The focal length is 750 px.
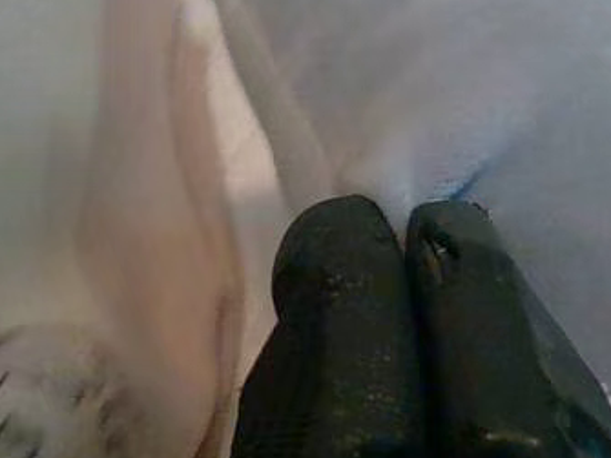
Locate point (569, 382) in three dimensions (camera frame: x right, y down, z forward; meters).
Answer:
(0.023, 0.013, 0.065)

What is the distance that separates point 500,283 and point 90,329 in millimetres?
203

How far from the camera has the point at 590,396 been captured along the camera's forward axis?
65mm

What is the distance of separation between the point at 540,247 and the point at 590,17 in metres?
0.058

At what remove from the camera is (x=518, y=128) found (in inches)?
4.41

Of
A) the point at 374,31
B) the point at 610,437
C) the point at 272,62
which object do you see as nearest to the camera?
the point at 610,437

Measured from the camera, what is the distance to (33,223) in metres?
0.260

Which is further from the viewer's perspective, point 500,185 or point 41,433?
point 41,433

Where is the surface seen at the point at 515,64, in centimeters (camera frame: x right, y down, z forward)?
(3.5, -2.8, 12.3)

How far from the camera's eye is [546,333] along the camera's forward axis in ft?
0.228

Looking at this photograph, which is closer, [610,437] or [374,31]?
[610,437]

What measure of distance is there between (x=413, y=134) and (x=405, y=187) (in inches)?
0.65

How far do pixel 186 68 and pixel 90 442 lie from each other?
0.376 metres

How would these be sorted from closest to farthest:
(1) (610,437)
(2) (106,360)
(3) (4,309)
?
(1) (610,437), (3) (4,309), (2) (106,360)

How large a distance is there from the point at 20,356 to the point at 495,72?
150 millimetres

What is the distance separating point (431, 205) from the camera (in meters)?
0.088

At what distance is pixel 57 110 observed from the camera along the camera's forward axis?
0.327 meters

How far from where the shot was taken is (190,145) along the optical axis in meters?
0.472

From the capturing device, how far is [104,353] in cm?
25.3

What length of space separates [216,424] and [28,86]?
161 mm

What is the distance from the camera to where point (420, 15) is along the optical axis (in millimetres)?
145

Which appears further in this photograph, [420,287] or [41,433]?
[41,433]

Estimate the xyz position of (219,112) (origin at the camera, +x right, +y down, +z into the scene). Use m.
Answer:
(-0.059, -0.080, 0.511)
